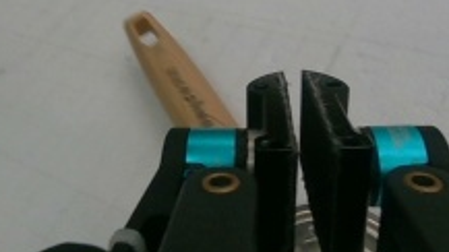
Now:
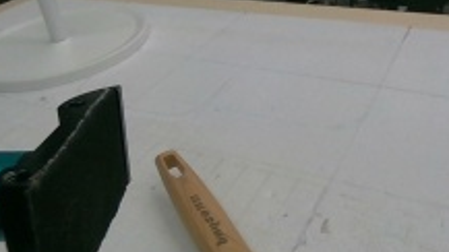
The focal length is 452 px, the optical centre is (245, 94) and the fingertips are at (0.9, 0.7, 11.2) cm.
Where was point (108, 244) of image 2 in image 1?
[78, 130]
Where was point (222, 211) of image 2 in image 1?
[207, 85]
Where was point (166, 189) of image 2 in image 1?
[139, 60]
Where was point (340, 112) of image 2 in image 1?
out of view
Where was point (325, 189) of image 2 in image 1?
[339, 48]
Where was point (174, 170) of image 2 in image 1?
[149, 36]
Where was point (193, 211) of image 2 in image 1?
[170, 88]
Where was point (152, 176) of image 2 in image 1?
[124, 44]
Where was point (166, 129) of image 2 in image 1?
out of view
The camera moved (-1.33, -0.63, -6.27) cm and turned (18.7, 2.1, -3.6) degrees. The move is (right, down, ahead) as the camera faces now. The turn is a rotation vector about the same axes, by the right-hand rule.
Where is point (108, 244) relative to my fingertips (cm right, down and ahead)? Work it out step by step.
Match in image 1: (78, 130)
Lens distortion: small
With the camera's turn undone = (78, 130) rotated by (-18.7, -2.1, 3.6) degrees = (37, 277)
Disparity in x = 37 − 108 = -71 px
Pixels from centre = 37 − 245 = -208 px
Depth = (focal length × move right − pixels from centre × move ahead) ÷ disparity = (452 × (-1.33) − (-208) × (-6.27)) ÷ (-71) = (-601.16 − 1304.16) ÷ (-71) = -1905.32 ÷ (-71) = 26.8 cm
Right of the camera = (x − centre x) × depth ÷ focal length = (108 − 245) × 26.8 ÷ 452 = -8.1 cm
Down from the camera = (y − centre y) × depth ÷ focal length = (244 − 94) × 26.8 ÷ 452 = 8.9 cm
Offset = (right, down, depth) − fingertips = (-8.1, 8.9, 26.8) − (0.9, 0.7, 11.2) = (-9.0, 8.2, 15.6) cm
Would the fingertips close on that exact spot? no
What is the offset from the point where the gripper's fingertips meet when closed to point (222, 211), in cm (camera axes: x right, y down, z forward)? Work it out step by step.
Match in image 1: (207, 85)
Lens distortion: small
With the camera's turn undone = (207, 85) rotated by (-18.7, -2.1, 3.6) degrees = (184, 234)
Disparity in x = 184 − 222 = -38 px
Pixels from centre = 184 − 245 = -61 px
Depth = (focal length × move right − pixels from centre × move ahead) ÷ disparity = (452 × (-1.33) − (-61) × (-6.27)) ÷ (-38) = (-601.16 − 382.47) ÷ (-38) = -983.63 ÷ (-38) = 25.9 cm
Right of the camera = (x − centre x) × depth ÷ focal length = (222 − 245) × 25.9 ÷ 452 = -1.3 cm
Down from the camera = (y − centre y) × depth ÷ focal length = (211 − 94) × 25.9 ÷ 452 = 6.7 cm
Offset = (right, down, depth) − fingertips = (-1.3, 6.7, 25.9) − (0.9, 0.7, 11.2) = (-2.2, 6.0, 14.7) cm
Would the fingertips close on that exact spot? no
